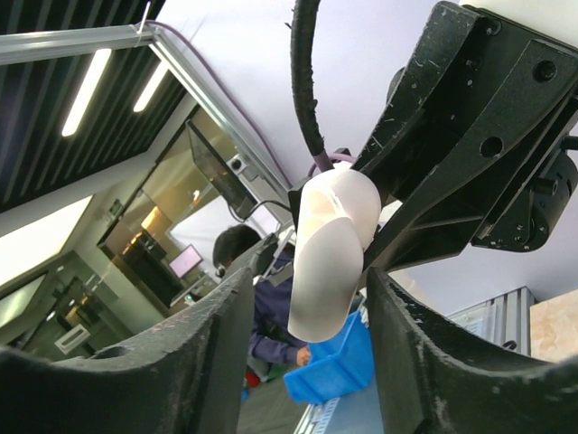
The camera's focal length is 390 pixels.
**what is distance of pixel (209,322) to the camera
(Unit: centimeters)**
Approximately 9.2 centimeters

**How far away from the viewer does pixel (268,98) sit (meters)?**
Approximately 0.834 meters

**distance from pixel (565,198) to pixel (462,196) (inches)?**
Approximately 5.5 inches

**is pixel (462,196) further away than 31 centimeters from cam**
Nope

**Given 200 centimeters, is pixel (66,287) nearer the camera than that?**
Nope

